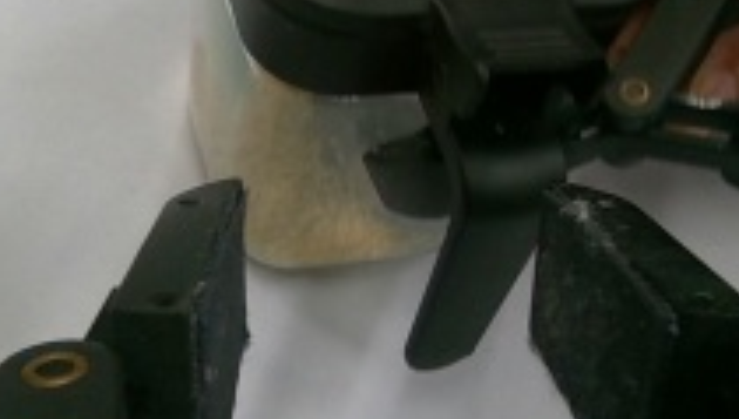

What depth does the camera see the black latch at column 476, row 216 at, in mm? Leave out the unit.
127

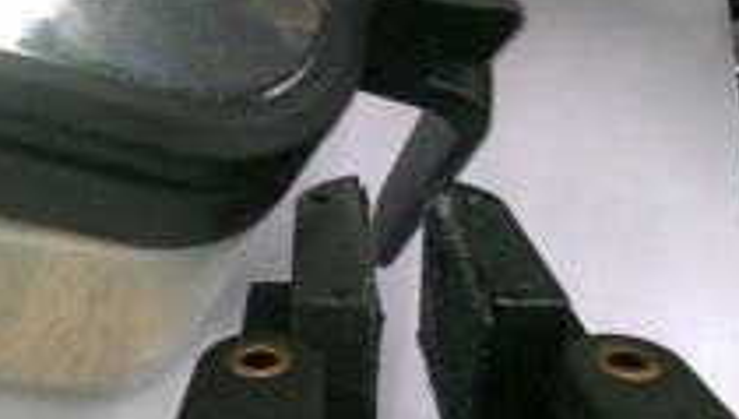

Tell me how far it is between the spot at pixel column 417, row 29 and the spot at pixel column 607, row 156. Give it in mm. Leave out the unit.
149

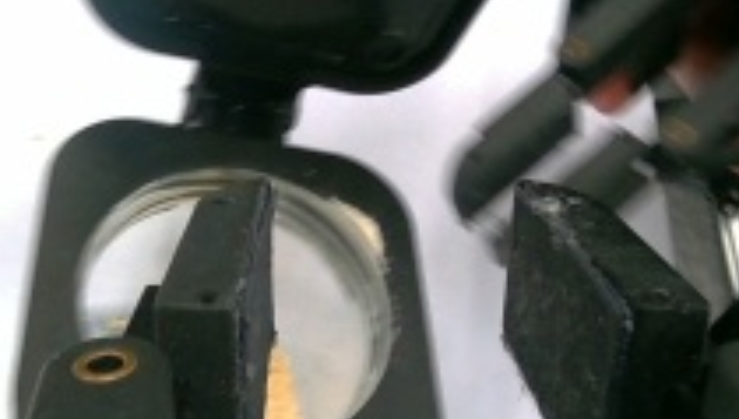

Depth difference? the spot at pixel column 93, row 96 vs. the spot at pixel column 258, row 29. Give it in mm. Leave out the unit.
101

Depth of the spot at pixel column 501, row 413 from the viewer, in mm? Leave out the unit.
245

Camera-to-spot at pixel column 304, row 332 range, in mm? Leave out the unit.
151

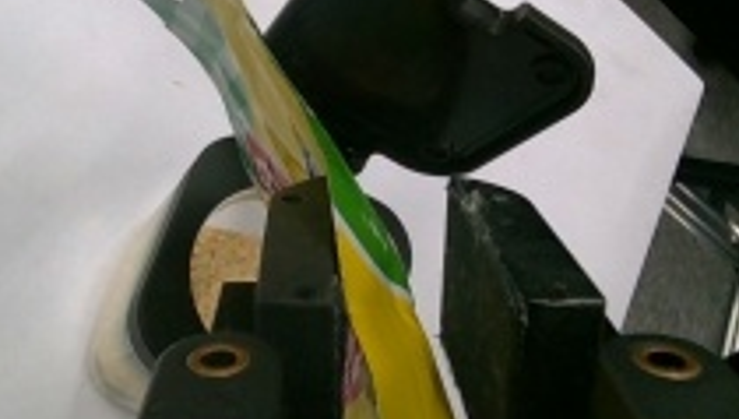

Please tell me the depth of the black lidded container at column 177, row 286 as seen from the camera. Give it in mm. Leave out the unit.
200

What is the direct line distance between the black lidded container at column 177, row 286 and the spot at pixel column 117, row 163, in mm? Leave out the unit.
104

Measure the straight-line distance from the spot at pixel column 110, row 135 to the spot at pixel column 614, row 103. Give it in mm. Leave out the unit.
280

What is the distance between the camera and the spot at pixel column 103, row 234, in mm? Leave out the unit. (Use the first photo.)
179

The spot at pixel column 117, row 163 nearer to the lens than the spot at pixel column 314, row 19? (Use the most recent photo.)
No

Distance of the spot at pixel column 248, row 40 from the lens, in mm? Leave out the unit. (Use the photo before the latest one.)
149

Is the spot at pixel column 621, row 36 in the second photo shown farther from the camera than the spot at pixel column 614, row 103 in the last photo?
No

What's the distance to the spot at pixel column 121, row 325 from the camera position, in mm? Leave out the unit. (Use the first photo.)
75

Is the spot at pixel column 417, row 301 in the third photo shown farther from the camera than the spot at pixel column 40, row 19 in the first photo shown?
No

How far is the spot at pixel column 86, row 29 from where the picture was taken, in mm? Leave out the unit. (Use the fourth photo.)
296

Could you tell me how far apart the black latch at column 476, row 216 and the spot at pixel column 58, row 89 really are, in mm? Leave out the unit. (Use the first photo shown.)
126

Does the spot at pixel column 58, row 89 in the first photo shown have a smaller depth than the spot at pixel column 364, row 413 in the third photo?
No

